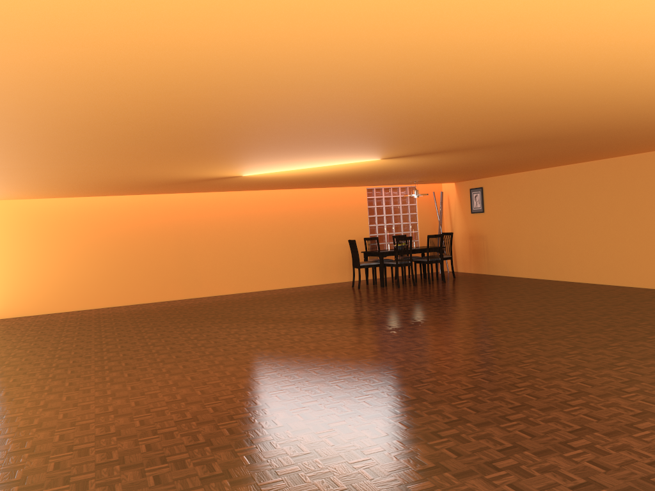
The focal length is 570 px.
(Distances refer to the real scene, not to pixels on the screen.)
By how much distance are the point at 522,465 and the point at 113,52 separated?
2281 mm

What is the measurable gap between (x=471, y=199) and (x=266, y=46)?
8.85 metres

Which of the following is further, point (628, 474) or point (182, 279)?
point (182, 279)

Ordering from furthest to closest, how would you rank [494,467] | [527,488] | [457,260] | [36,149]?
1. [457,260]
2. [36,149]
3. [494,467]
4. [527,488]

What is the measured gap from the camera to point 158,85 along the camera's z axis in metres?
2.45

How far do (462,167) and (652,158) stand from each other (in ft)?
7.48

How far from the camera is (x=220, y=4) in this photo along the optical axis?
5.31 feet

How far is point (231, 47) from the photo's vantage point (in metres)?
2.00

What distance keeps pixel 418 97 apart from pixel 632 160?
547 cm

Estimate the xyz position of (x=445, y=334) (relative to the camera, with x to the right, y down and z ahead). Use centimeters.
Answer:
(108, 81, 517)

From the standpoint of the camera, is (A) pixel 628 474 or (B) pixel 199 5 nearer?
(B) pixel 199 5

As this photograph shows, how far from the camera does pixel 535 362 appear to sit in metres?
4.03

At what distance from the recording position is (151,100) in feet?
8.88

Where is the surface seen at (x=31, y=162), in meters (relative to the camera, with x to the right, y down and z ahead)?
(-2.33, -0.66, 4.47)

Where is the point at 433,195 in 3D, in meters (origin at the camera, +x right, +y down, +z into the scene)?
(2.08, -0.98, 11.17)

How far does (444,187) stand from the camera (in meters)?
11.2

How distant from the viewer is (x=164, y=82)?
239 cm

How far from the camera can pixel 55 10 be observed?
1.58 m

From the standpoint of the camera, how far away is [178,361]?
4.79m

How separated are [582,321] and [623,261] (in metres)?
2.69

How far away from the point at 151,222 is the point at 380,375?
20.5ft

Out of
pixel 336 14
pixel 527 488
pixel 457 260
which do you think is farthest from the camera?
pixel 457 260

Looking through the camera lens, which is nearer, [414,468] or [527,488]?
[527,488]
